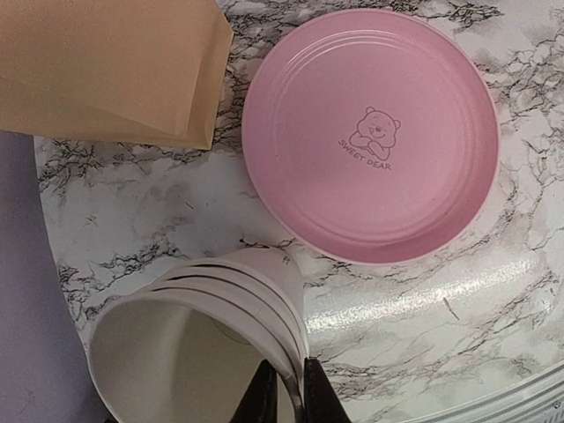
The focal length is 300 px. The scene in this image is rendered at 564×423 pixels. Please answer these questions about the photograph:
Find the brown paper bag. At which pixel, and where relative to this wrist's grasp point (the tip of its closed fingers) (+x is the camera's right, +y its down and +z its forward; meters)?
(107, 71), offset (-0.079, -0.116, 0.009)

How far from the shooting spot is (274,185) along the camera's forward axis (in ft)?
0.728

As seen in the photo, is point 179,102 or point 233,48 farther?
point 233,48

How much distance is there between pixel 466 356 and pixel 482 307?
0.051m

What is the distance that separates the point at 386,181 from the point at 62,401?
1.522ft

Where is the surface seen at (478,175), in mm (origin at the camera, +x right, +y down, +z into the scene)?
(150, -33, 201)

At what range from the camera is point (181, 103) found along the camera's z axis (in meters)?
0.175

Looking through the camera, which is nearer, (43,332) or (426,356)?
(426,356)

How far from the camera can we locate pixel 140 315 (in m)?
0.117

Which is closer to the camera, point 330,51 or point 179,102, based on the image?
point 179,102

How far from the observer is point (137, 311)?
0.115 meters

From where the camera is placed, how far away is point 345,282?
0.781 ft

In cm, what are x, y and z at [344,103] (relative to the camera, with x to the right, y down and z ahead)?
(4.4, -8.9, 21.8)

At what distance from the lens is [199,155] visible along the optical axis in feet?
0.800

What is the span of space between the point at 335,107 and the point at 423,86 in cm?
7.6

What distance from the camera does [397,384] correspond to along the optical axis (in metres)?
0.241

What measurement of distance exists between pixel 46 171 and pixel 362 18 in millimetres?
369

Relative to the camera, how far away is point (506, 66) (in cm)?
20.0
